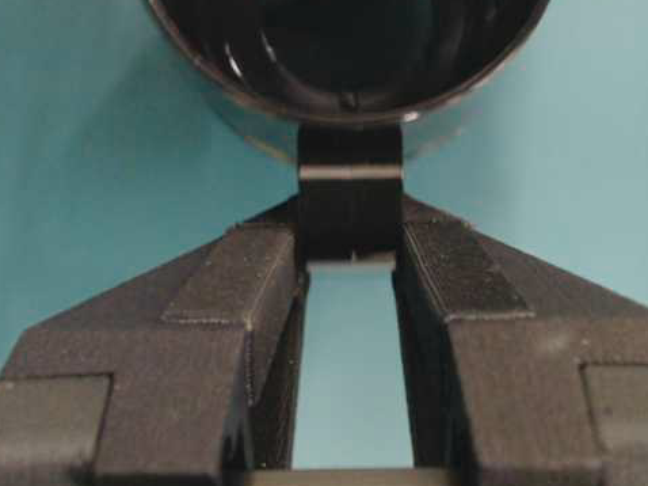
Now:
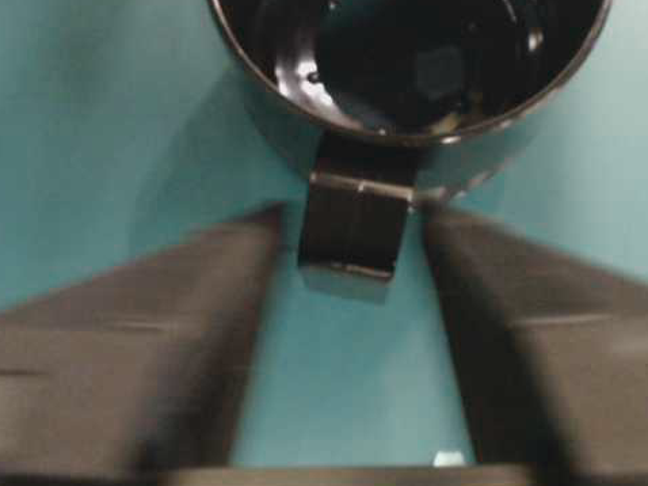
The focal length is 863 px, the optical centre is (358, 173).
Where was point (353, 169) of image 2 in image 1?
moved
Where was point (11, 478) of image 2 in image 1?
on the gripper
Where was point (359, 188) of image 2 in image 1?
moved
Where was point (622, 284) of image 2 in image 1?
on the gripper
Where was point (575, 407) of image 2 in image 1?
on the gripper
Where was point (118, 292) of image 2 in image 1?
on the gripper
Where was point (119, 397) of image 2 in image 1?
on the gripper
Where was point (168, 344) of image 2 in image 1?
on the gripper
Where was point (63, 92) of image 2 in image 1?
out of view
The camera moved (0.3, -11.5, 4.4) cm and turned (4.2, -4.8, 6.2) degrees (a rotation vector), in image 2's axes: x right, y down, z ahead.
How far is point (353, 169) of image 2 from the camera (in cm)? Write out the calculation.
Match in image 1: it moved, so can't triangulate
Depth ≈ 13.4 cm
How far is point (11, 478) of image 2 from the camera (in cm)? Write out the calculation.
Match in image 1: it moves with the camera, so can't triangulate
Depth ≈ 8.4 cm
